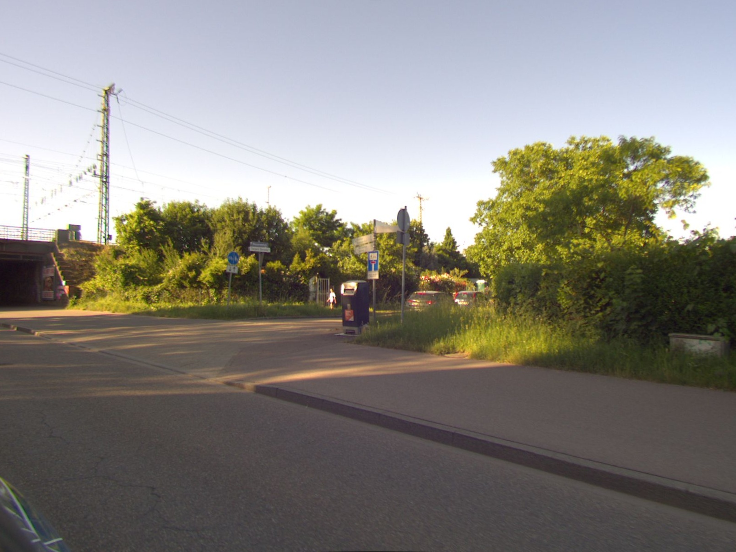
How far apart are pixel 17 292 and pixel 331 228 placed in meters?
35.0

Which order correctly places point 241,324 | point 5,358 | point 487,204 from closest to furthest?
point 5,358 < point 241,324 < point 487,204

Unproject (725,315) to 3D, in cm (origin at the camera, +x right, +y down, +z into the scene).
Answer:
(571, 61, 719)

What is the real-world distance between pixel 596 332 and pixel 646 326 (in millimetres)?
958

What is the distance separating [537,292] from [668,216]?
10.6 ft

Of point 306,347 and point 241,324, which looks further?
point 241,324

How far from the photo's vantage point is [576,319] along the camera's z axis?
33.1 feet

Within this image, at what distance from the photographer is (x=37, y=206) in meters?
68.0

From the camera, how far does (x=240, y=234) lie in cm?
4351

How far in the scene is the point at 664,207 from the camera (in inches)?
382

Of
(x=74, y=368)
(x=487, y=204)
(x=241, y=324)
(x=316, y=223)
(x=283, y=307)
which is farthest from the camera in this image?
(x=316, y=223)

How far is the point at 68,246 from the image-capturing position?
138ft

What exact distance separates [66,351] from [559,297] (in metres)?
13.0

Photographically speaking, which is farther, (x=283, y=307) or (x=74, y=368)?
(x=283, y=307)

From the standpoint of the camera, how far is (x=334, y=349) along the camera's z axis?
11.2 meters

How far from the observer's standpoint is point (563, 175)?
35.2 m

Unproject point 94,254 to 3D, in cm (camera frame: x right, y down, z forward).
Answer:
(-2505, -193, 4265)

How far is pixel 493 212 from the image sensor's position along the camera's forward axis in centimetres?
3803

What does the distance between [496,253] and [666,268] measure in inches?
1164

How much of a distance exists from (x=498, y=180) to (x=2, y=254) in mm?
42308

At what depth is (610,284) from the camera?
9.06 m

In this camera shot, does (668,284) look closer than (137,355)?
Yes

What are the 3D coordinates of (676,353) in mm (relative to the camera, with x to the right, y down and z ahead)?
(5186, 1254, 7588)
